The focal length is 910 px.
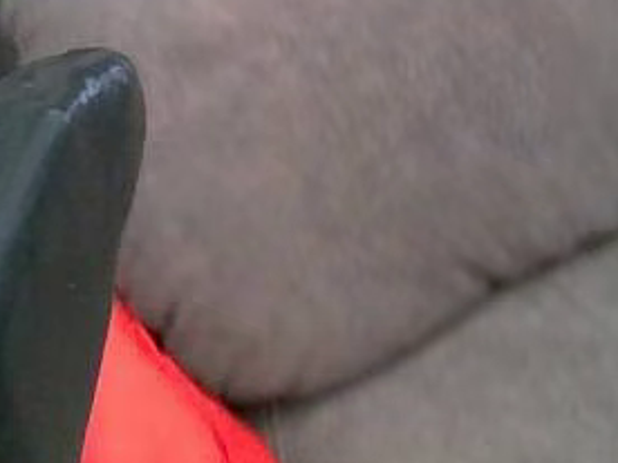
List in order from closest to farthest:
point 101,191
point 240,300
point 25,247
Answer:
point 25,247, point 101,191, point 240,300

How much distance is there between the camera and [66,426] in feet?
0.255

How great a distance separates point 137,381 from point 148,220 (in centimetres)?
6.7

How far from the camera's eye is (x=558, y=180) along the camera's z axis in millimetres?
437

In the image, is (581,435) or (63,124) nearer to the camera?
(63,124)

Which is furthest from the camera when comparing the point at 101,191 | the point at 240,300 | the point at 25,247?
the point at 240,300

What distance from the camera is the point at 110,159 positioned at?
0.089 metres

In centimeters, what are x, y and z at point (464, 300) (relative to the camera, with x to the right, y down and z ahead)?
(7.2, 3.1, 43.8)

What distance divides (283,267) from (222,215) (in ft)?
0.112

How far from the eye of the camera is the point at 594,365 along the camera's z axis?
0.427 metres

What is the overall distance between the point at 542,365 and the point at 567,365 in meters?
0.011

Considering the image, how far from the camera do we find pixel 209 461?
0.378m

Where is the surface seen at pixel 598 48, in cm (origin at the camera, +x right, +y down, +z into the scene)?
(14.0, -9.0, 44.0)

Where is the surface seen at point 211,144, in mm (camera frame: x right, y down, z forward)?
(-42, -38, 387)

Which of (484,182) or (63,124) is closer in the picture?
(63,124)

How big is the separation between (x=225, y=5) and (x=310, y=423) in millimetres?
193

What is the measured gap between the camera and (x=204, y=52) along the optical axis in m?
0.394

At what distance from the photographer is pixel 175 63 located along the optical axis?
393 mm

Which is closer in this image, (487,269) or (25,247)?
(25,247)

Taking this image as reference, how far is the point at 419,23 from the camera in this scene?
0.414 m

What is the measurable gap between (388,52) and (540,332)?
0.150m

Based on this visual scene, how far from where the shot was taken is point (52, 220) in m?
0.069

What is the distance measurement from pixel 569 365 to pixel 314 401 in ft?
0.383
